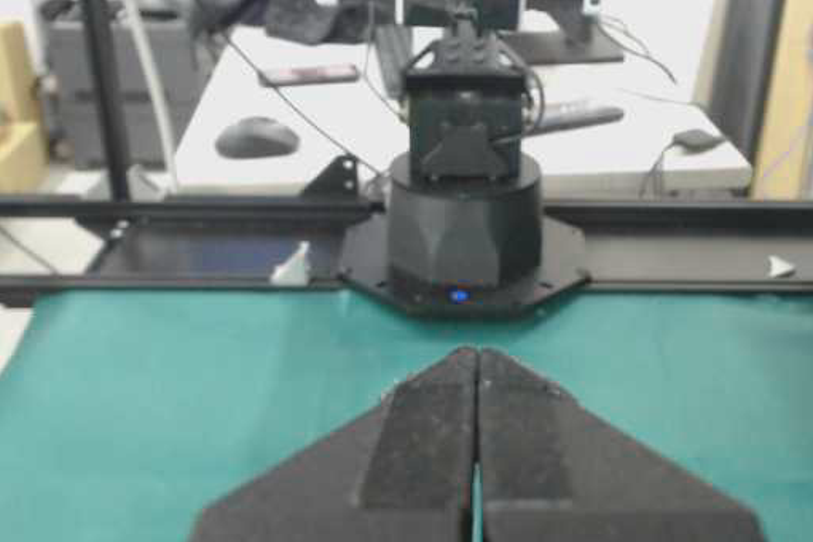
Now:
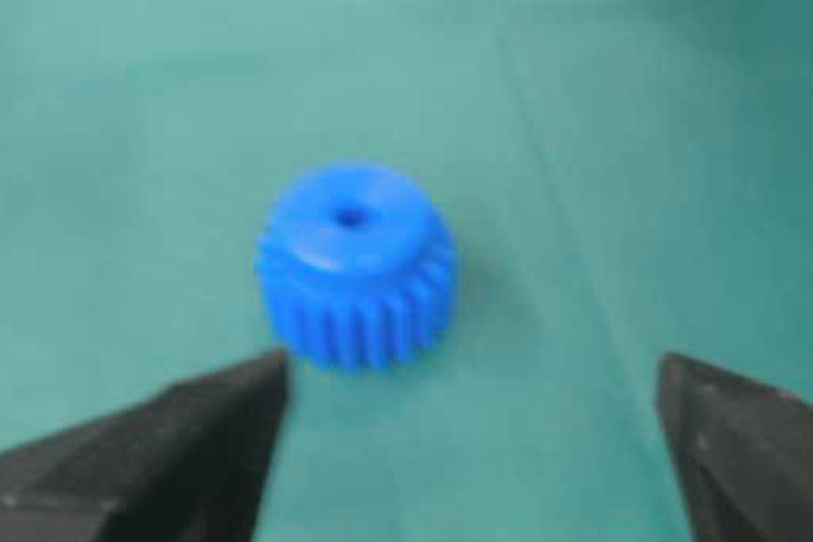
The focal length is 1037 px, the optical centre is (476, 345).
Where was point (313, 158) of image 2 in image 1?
out of view
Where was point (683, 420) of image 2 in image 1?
on the gripper
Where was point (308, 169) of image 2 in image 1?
out of view
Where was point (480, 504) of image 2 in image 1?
out of view
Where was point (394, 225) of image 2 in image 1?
out of view
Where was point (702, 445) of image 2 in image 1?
on the gripper
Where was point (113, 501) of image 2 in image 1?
on the gripper
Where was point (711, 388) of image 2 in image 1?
on the gripper
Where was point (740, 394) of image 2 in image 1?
on the gripper
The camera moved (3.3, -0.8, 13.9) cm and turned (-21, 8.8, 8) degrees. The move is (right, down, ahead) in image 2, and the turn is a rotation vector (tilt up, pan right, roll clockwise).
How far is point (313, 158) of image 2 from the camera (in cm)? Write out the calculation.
Same point in image 1: out of view, so can't triangulate
Depth ~ 41.7 cm
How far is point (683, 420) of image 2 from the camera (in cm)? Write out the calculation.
Same point in image 1: it moves with the camera, so can't triangulate
Depth ~ 14.3 cm
